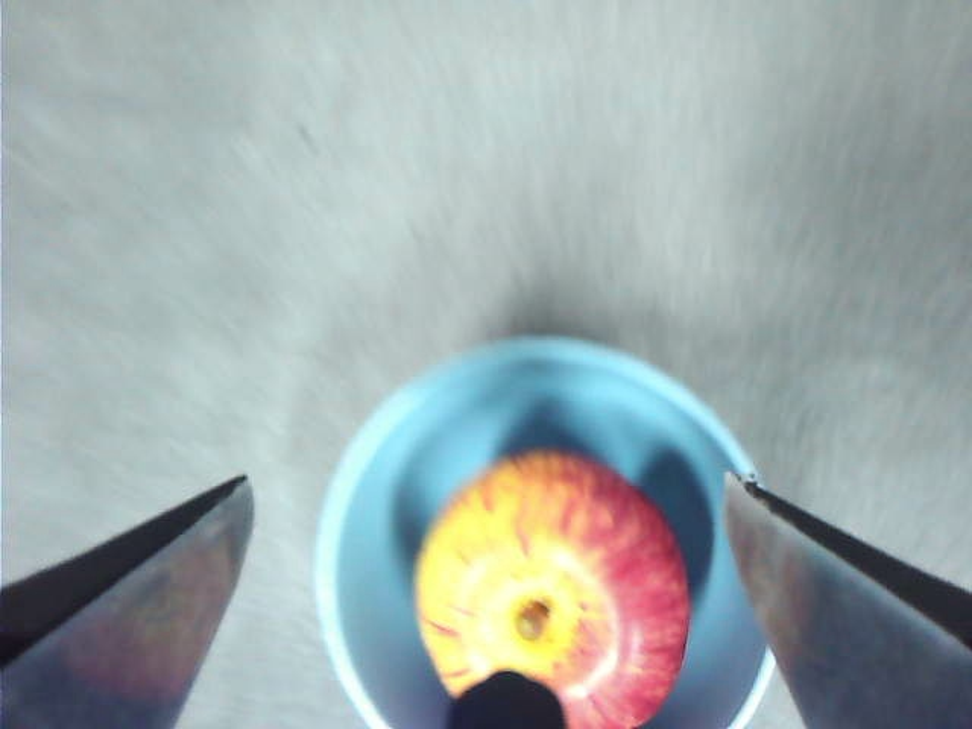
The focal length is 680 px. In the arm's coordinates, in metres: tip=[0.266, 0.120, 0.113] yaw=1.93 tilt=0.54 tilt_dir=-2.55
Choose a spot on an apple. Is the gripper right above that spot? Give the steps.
Apple: pixel (555, 583)
Spot straight below the gripper: (517, 489)
Offset right in the image ~ 0.009 m
Offset up in the image ~ -0.022 m
Image right, in the arm's axes = (cos(yaw), sin(yaw)) = (cos(1.93), sin(1.93)) = (-0.352, 0.936)
Image up, in the arm's axes = (-sin(yaw), cos(yaw)) = (-0.936, -0.352)
Move = offset right * image right + offset up * image up = 0.009 * (-0.352, 0.936) + (-0.022) * (-0.936, -0.352) = (0.017, 0.016) m
New position = tip + move = (0.266, 0.120) + (0.017, 0.016) = (0.283, 0.136) m
Length of the move = sqrt(0.017**2 + 0.016**2) = 0.023 m
Lined up (within 0.02 m)? 0.023 >= 0.02, so no
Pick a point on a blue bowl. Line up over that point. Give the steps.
Blue bowl: pixel (381, 532)
Spot straight below the gripper: (517, 489)
Offset right in the image ~ -0.045 m
Offset up in the image ~ -0.015 m
Image right, in the arm's axes = (cos(yaw), sin(yaw)) = (cos(1.93), sin(1.93)) = (-0.352, 0.936)
Image up, in the arm's axes = (-sin(yaw), cos(yaw)) = (-0.936, -0.352)
Move = offset right * image right + offset up * image up = -0.045 * (-0.352, 0.936) + (-0.015) * (-0.936, -0.352) = (0.030, -0.037) m
New position = tip + move = (0.266, 0.120) + (0.030, -0.037) = (0.296, 0.083) m
Length of the move = sqrt(0.030**2 + (-0.037)**2) = 0.048 m
Lined up before the move (within 0.02 m)? 0.048 >= 0.02, so no
